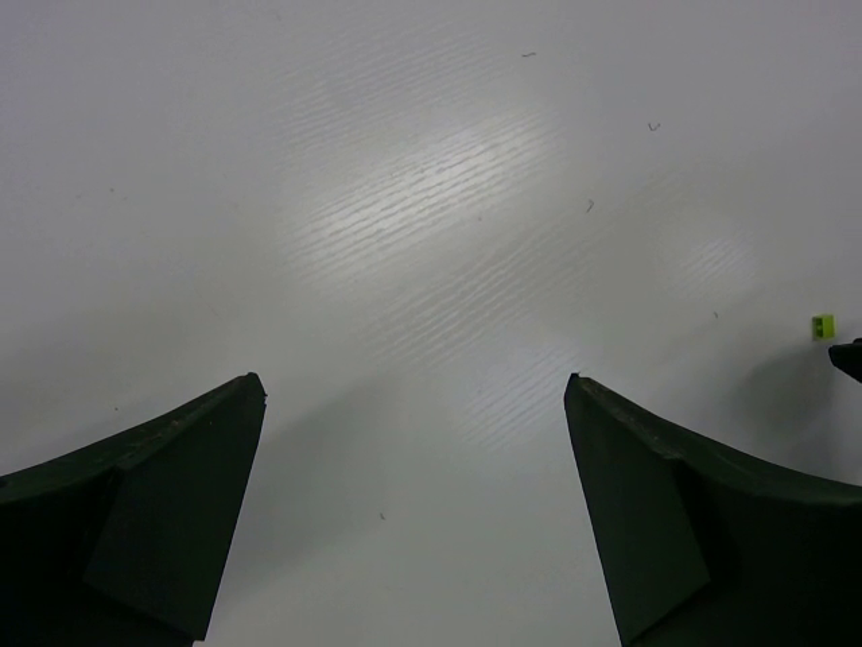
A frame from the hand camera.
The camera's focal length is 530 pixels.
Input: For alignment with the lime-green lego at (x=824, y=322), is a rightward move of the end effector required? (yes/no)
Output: yes
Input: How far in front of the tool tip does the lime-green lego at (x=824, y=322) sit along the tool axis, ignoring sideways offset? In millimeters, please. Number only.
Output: 151
